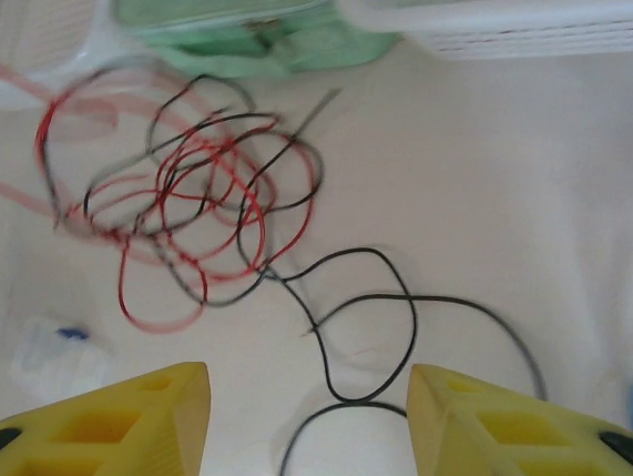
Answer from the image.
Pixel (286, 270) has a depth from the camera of 35.4 centimeters.
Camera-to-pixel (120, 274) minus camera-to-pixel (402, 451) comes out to 14.7 centimeters.
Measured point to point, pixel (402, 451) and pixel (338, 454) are 4.7 centimeters apart.
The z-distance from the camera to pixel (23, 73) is 39.5 centimeters.
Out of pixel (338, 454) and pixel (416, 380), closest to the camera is pixel (416, 380).
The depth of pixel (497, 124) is 30.4 centimeters.
